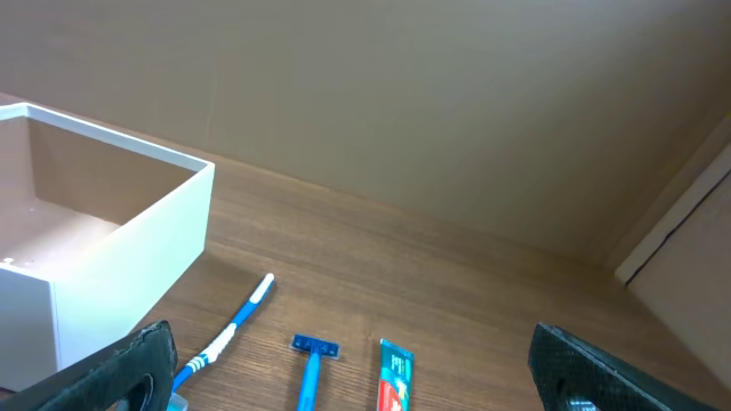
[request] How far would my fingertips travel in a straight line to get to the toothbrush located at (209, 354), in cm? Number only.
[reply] 22.6
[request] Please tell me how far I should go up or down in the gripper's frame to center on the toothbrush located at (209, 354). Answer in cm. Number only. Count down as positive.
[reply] 14.5
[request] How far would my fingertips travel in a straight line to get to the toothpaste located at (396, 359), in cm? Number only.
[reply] 25.6
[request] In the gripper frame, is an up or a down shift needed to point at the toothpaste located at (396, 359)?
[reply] down
